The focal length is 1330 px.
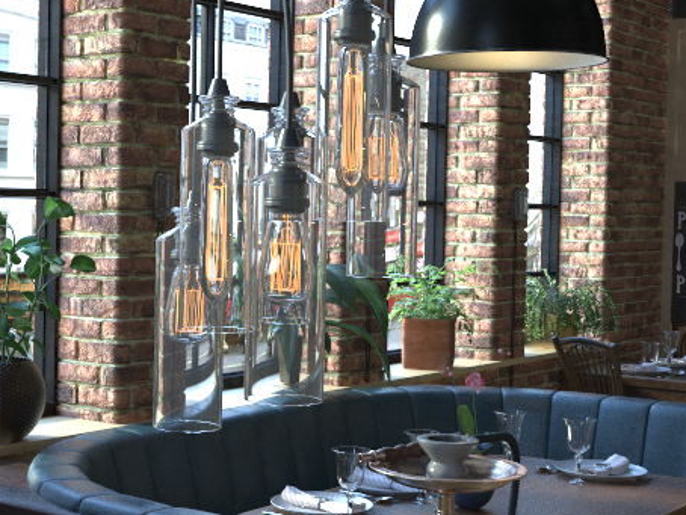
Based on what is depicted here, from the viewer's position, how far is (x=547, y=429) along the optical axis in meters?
4.84

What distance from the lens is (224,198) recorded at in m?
1.37

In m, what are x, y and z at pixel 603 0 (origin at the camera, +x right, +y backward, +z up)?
(1.28, -6.91, 1.29)

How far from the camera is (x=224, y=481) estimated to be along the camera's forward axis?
3.96 meters

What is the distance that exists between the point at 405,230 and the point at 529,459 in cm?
308

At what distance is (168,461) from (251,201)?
2.59m

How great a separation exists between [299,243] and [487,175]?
4695mm

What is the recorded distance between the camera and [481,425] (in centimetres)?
486

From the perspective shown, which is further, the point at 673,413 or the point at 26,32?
the point at 673,413

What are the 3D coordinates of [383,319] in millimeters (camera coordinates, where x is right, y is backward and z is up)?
(136, -4774, -218)

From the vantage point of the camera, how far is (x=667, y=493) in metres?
4.00

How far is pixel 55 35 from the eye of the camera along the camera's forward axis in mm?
3948

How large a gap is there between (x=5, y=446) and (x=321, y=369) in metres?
2.34

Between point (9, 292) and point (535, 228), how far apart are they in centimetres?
384

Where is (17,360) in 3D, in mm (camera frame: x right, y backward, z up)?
(-903, -3630, -287)

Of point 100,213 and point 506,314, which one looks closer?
point 100,213

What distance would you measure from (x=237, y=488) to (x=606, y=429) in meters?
1.41

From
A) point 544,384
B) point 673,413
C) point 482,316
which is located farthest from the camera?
point 544,384

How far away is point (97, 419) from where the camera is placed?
390cm

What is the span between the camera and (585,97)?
698 centimetres

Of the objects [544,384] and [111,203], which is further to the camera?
[544,384]

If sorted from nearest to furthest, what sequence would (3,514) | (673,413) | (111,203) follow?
(3,514) < (111,203) < (673,413)

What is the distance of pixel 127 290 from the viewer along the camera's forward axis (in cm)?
388
